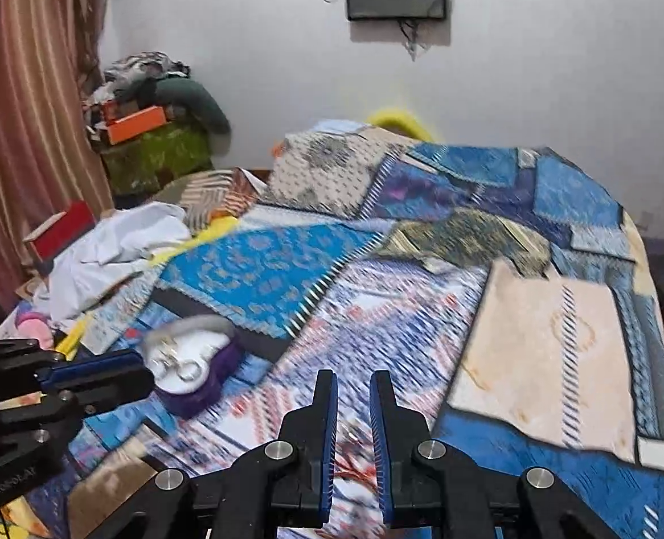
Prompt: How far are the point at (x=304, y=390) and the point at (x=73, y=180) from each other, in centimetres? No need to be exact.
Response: about 191 centimetres

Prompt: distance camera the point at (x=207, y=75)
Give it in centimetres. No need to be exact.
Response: about 159 centimetres

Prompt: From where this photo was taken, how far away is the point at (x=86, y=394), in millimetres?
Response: about 125 millimetres

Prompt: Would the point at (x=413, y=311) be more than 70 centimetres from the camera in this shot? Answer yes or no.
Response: no

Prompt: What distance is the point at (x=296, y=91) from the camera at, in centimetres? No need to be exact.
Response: about 152 centimetres

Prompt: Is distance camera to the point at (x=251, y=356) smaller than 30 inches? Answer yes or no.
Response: yes

